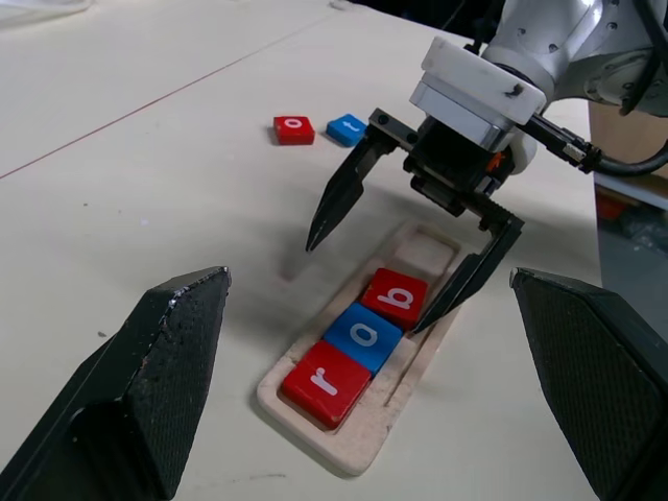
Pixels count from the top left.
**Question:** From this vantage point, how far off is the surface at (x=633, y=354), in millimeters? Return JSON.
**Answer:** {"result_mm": 64}

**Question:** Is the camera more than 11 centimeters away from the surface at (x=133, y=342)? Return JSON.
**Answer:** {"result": false}

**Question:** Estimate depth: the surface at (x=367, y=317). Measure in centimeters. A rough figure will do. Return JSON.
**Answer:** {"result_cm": 23}

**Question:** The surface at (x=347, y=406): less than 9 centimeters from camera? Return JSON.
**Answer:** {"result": false}

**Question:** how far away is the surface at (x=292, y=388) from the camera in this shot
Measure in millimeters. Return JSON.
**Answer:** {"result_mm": 196}

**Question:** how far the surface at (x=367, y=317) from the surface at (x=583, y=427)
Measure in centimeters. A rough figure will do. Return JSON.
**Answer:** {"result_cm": 16}

